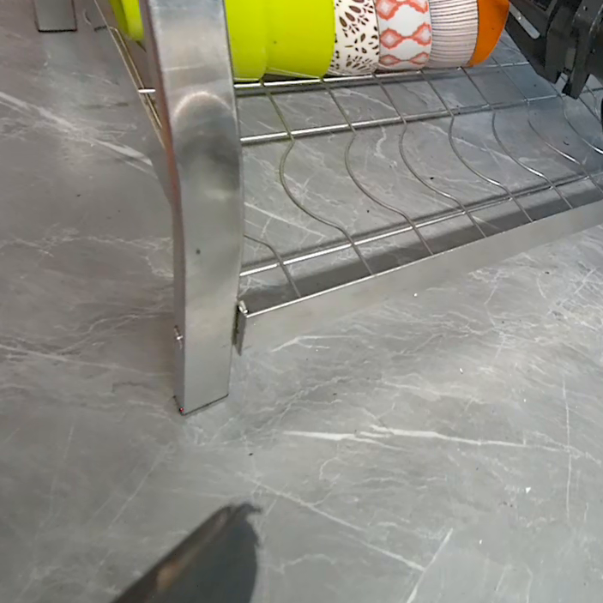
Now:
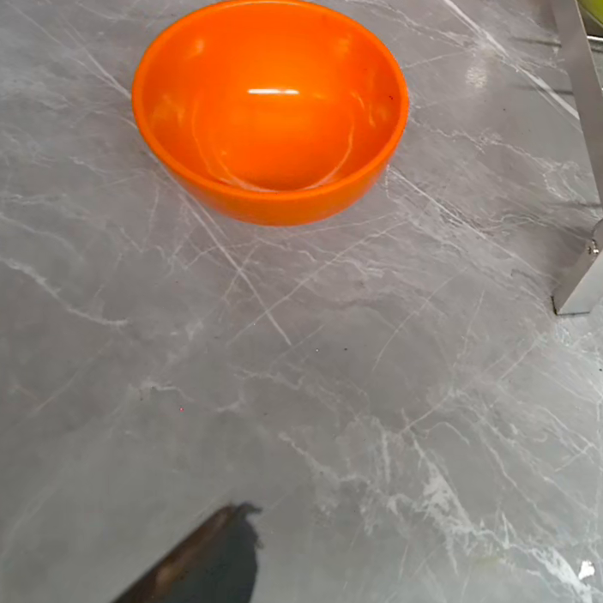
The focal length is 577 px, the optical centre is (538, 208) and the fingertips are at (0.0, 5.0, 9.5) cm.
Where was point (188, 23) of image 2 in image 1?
out of view
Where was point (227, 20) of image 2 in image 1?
out of view
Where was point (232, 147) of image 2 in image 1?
out of view
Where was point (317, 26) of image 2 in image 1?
out of view
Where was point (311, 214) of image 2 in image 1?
out of view
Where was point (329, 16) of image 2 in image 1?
out of view
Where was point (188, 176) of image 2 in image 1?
out of view
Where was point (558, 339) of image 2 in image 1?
[190, 442]
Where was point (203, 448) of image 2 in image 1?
out of view
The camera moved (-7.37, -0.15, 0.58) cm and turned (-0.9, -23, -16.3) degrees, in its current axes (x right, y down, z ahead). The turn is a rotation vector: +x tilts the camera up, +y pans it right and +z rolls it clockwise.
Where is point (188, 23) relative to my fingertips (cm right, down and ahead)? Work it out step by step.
Same point in image 1: out of view, so can't triangulate
Estimated depth ≈ 25.8 cm
Right of the camera ≈ -15.7 cm
Down from the camera ≈ -7.7 cm
From the fingertips = (right, down, depth) - fingertips = (-15.7, -7.7, 25.8) - (0.0, 5.0, 9.5) = (-15.7, -12.7, 16.3) cm
Between the fingers? no
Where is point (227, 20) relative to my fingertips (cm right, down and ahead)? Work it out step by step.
Same point in image 1: out of view, so can't triangulate
Estimated depth ≈ 27.0 cm
Right of the camera ≈ -14.5 cm
Down from the camera ≈ -8.2 cm
From the fingertips = (right, down, depth) - fingertips = (-14.5, -8.2, 27.0) - (0.0, 5.0, 9.5) = (-14.5, -13.2, 17.5) cm
Between the fingers? no
